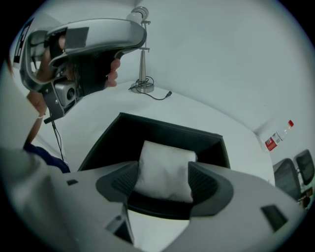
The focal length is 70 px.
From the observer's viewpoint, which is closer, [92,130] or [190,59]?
[92,130]

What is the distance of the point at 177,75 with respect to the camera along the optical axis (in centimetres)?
40.5

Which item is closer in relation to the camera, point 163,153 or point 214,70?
point 163,153

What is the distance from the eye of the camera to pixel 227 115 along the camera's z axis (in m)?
0.346

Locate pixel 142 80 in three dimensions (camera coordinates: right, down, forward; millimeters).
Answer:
(-99, -274, 406)

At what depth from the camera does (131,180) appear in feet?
0.237

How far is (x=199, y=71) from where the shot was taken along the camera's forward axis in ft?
1.044

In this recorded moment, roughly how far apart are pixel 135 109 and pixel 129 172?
0.272 meters

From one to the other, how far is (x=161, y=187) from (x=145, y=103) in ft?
1.057

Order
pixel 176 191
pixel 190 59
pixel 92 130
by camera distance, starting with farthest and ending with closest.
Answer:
pixel 190 59 → pixel 92 130 → pixel 176 191

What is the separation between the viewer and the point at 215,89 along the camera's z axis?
32.0 centimetres

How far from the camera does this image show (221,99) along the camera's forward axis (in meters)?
0.328

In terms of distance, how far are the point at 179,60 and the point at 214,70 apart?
20.6 centimetres

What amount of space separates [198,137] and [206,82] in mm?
383

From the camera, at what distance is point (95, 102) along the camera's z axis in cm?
33.5

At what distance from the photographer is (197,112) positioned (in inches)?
12.77

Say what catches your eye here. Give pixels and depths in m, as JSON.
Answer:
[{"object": "white tissues", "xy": [165, 155], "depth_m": 0.102}, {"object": "box", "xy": [162, 132], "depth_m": 0.129}]

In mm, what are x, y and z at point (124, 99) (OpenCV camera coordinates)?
(-181, -135, 357)
